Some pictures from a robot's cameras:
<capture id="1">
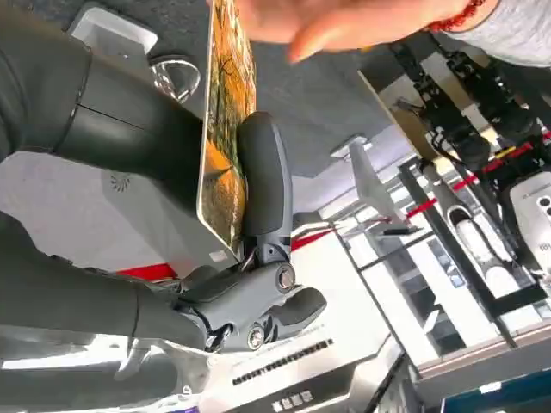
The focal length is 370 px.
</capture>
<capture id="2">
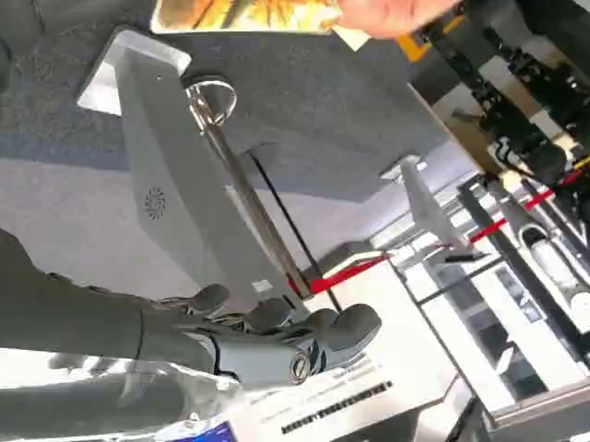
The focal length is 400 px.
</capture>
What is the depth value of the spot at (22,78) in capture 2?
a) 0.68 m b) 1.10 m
b
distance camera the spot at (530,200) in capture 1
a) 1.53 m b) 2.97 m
a
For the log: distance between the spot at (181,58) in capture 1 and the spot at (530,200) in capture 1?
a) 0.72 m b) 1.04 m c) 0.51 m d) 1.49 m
d
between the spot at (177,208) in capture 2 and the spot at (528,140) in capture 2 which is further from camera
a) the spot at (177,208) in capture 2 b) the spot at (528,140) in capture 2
b
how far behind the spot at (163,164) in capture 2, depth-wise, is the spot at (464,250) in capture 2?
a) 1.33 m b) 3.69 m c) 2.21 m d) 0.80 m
c
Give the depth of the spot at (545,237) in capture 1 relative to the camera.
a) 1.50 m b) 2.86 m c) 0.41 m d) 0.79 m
a
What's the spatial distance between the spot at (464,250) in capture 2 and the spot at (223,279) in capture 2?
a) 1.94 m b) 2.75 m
b
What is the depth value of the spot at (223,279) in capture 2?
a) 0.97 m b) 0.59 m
a
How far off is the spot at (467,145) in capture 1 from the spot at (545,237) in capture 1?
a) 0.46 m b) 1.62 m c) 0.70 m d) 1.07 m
a
